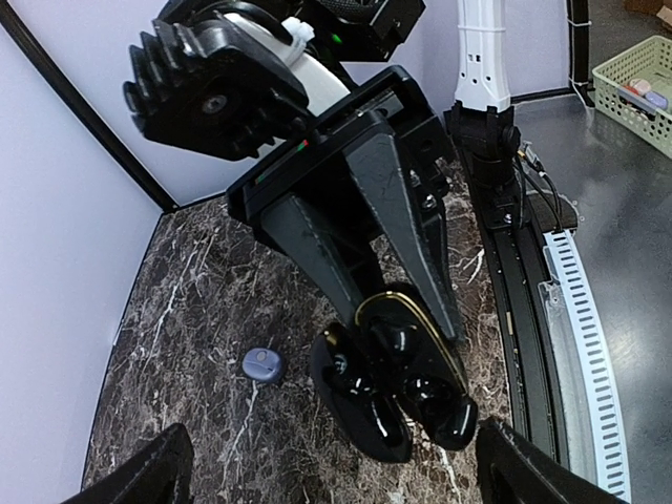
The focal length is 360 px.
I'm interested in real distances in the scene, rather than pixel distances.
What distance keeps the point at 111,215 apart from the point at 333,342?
815 mm

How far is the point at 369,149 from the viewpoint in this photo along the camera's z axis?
0.403 feet

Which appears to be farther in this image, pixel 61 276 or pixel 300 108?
pixel 61 276

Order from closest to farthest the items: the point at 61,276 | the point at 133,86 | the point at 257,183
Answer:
the point at 133,86
the point at 257,183
the point at 61,276

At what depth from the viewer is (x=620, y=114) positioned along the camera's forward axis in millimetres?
456

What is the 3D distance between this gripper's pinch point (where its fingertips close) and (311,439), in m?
0.36

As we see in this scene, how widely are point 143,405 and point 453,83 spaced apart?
811mm

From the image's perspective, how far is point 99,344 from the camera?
2.085 feet

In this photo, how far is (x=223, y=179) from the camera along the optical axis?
2.760 ft

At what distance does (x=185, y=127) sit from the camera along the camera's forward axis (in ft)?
0.29

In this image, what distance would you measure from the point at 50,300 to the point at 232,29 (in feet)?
2.34

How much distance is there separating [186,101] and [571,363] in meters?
0.43

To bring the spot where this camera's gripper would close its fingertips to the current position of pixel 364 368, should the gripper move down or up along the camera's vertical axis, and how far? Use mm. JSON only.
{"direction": "up", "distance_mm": 18}

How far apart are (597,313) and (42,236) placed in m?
0.92

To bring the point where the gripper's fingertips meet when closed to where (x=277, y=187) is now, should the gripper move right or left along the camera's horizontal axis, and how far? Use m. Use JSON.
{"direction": "left", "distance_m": 0.022}

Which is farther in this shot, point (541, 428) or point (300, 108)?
point (541, 428)

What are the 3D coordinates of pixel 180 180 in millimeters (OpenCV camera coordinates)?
(-374, -186, 851)

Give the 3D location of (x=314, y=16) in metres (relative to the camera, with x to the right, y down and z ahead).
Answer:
(-0.008, -0.140, 0.181)

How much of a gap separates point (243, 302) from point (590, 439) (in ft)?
1.72

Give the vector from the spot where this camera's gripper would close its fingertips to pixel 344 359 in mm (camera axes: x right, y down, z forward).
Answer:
(3, -21, 15)

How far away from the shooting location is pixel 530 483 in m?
0.06

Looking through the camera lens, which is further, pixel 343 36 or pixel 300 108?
pixel 343 36

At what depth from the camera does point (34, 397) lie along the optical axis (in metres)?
0.46

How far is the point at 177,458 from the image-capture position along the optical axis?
0.268ft

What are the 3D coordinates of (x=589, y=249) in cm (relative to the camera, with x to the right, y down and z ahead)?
(34.7, -0.5, 39.0)

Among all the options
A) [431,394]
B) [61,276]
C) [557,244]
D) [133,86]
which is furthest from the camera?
[61,276]

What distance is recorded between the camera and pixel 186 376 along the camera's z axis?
53.0 centimetres
